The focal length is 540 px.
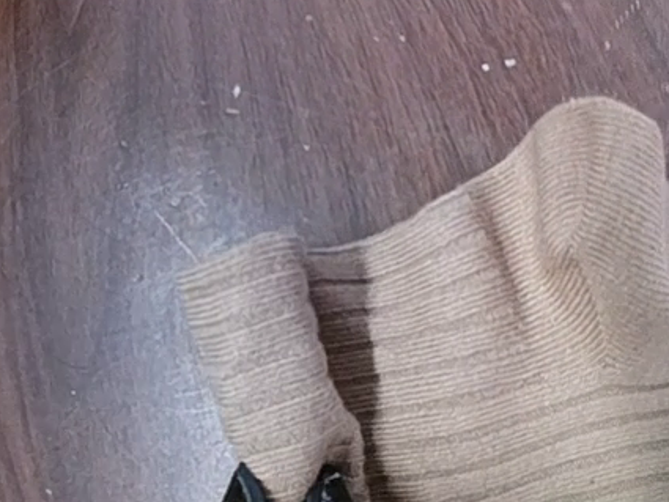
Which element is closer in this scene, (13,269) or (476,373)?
(476,373)

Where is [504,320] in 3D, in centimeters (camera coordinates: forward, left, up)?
(9.6, -3.2, -1.3)

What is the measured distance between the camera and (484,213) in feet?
0.330

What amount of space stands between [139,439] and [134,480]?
1.0 centimetres

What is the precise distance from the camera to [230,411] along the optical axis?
0.091m

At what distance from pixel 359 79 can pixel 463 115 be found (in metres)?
0.025

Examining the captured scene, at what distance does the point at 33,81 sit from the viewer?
0.138 metres

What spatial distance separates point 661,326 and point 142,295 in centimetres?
11.0

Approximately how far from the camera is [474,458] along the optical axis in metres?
0.095

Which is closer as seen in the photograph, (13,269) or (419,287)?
(419,287)

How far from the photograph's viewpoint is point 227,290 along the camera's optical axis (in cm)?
9.6

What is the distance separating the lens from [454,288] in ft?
0.329

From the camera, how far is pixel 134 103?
0.421ft

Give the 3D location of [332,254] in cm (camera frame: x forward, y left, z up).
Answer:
(10.9, 0.0, -0.1)

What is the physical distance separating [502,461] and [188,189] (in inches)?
3.54

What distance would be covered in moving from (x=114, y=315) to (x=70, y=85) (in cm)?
6.9

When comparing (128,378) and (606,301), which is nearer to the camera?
(606,301)

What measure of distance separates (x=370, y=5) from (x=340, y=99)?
0.088 ft

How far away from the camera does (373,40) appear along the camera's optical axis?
11.9 centimetres

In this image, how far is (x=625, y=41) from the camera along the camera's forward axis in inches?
4.19

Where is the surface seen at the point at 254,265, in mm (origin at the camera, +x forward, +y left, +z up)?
(96, 14, -3)
